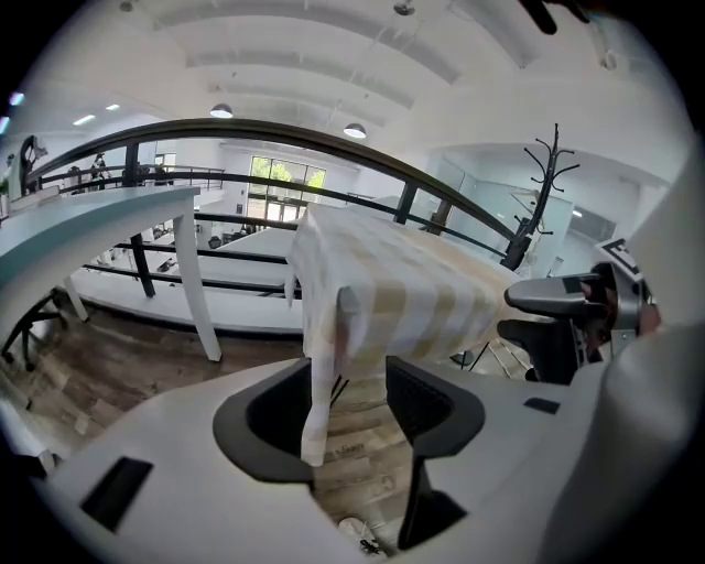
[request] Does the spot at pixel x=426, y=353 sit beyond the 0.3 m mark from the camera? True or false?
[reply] false
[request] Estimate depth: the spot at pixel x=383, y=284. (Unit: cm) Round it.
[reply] roughly 13 cm
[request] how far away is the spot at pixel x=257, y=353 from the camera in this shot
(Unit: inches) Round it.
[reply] roughly 30 in
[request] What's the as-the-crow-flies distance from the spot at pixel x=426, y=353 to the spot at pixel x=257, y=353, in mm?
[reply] roughly 878 mm
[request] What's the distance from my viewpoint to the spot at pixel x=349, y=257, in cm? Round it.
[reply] roughly 16 cm
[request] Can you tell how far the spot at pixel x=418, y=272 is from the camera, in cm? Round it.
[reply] roughly 18 cm
